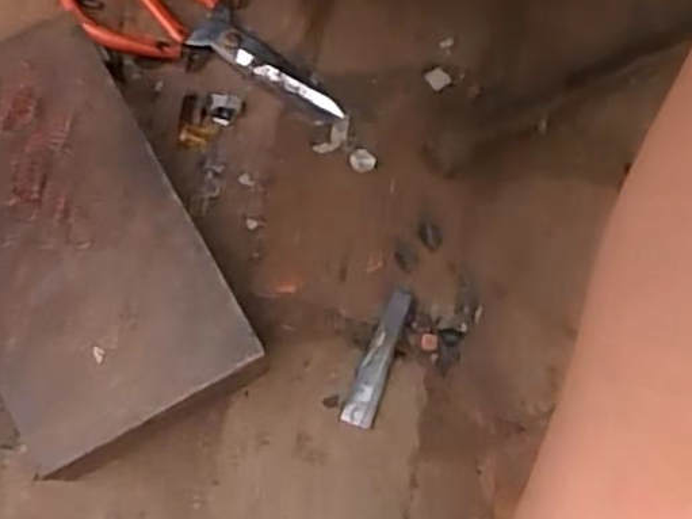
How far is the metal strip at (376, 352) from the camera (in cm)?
46.7
